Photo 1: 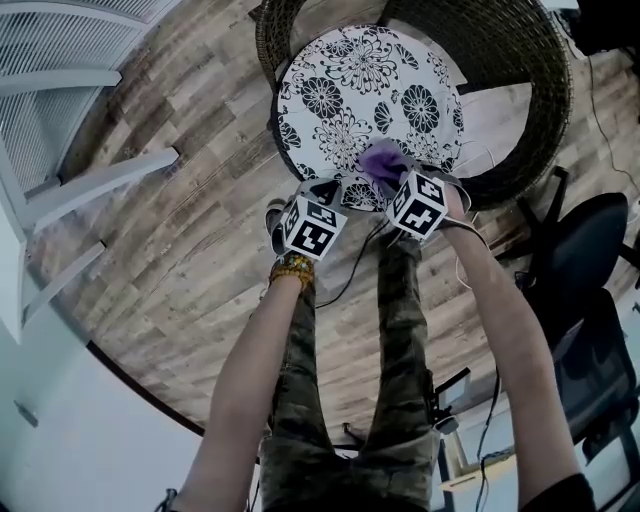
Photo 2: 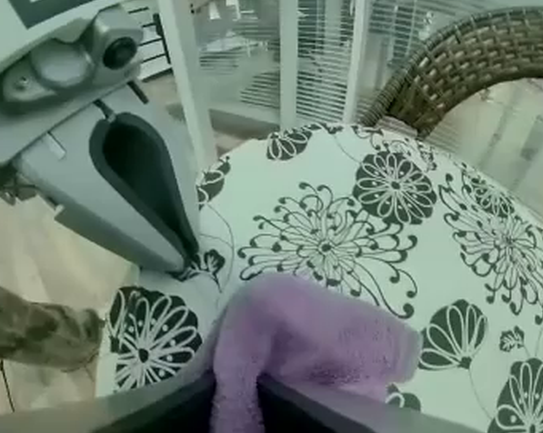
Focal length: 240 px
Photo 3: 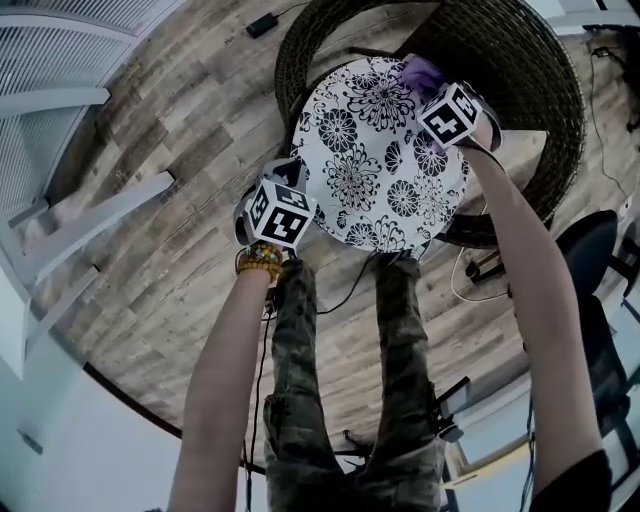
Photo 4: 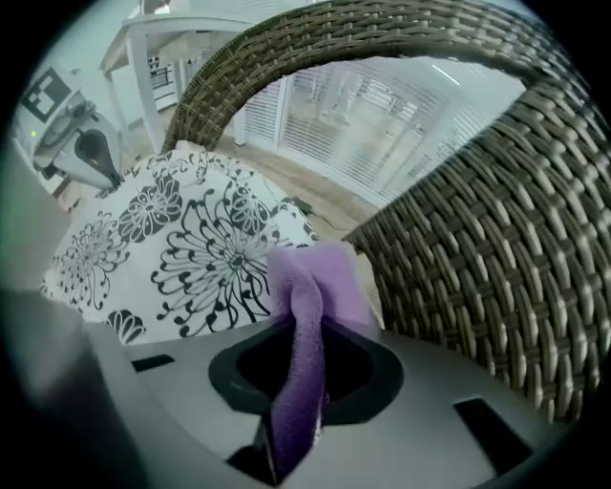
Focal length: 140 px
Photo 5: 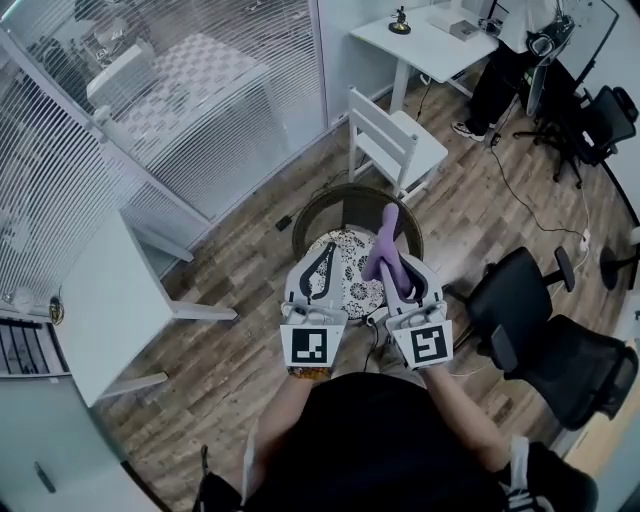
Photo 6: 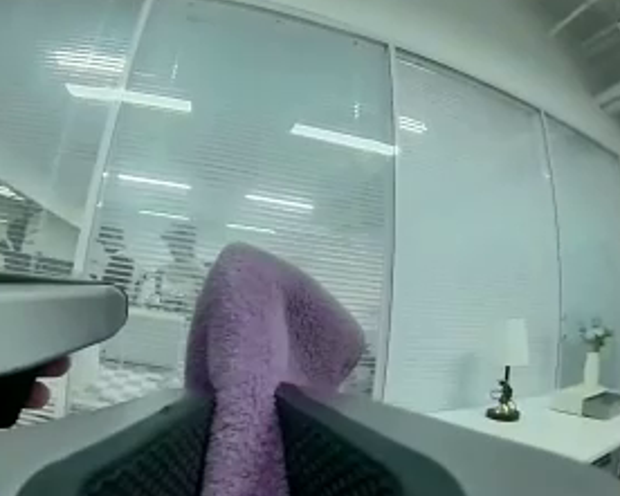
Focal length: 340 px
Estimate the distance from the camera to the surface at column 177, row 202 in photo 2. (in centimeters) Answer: The surface at column 177, row 202 in photo 2 sits about 14 cm away.
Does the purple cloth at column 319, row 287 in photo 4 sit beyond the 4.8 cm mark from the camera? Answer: yep
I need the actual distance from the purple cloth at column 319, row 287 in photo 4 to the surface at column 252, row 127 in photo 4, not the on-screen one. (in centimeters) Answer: Estimated: 105 cm.
